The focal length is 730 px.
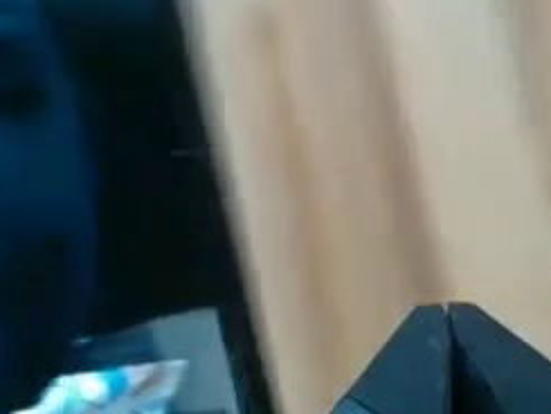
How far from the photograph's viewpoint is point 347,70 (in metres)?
0.207

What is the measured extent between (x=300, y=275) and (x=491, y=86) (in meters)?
0.096

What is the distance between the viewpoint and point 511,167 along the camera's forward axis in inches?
6.46

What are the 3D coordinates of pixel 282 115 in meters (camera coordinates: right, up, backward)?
(0.003, 0.029, -0.235)

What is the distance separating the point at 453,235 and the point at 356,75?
0.179ft

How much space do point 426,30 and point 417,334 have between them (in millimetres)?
112

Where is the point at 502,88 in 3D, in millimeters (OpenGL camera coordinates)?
(53, 28, -164)

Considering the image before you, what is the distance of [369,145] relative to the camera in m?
0.203

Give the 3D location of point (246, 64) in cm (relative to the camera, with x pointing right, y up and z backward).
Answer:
(-0.9, 4.8, -24.9)

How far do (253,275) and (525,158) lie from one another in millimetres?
122

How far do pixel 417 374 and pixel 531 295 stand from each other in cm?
9.6

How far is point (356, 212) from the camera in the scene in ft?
0.689

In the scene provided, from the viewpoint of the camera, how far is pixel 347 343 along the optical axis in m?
0.220

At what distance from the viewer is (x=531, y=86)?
157mm

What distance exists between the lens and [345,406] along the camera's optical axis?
0.071 metres

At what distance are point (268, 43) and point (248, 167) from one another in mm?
44

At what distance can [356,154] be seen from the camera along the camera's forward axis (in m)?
0.207

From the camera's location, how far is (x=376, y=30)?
19.6 cm
